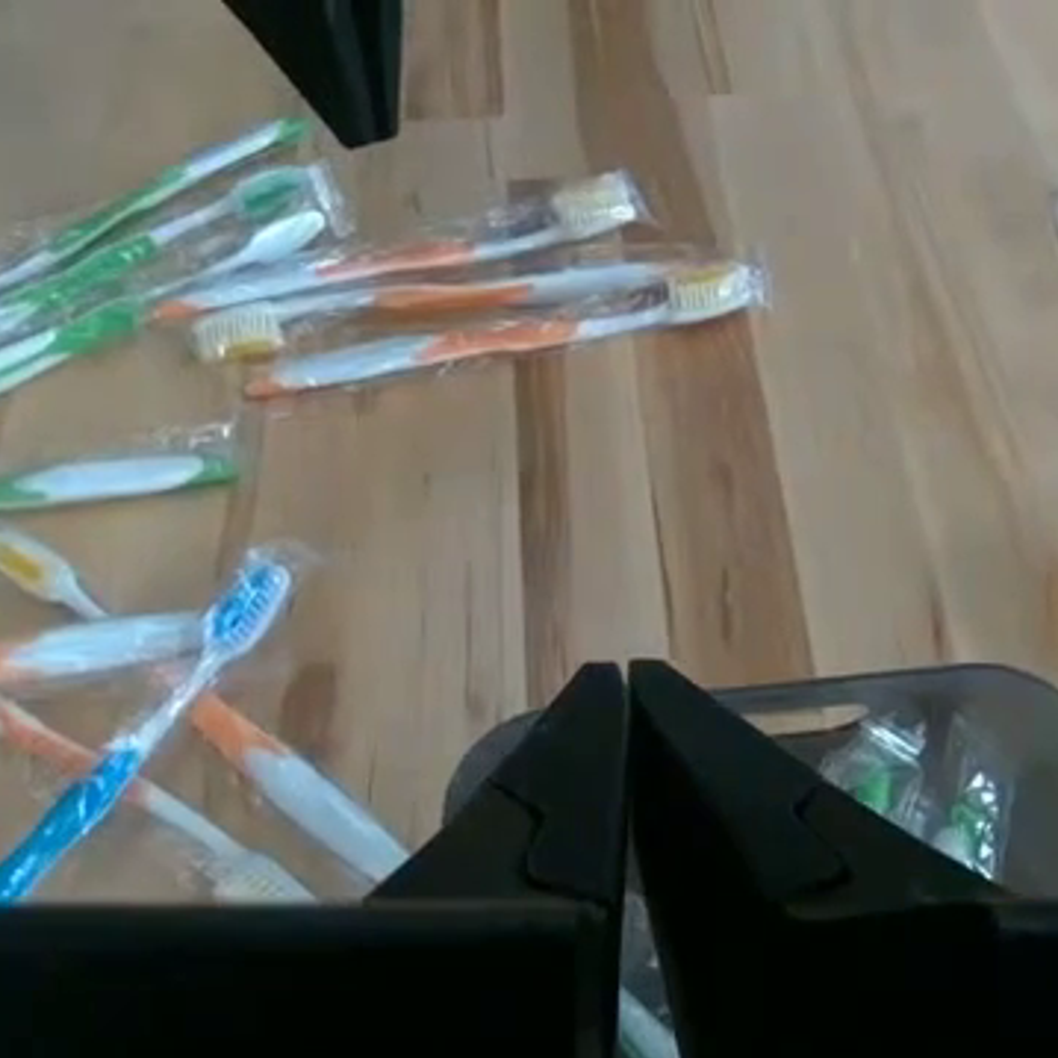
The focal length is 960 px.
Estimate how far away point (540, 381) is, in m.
0.34
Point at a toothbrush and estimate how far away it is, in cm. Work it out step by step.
Pixel: (708, 293)
Edges: (244, 386), (759, 283)
Size in pixels = √((759 − 244)² + (386 − 283)²) = 525 px
Physical size ≈ 19.3 cm
Distance = focal length × physical size / size in pixels = 960 × 19.3 / 525 = 35.3 cm
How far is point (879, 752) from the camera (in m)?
0.20
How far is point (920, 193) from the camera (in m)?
0.39
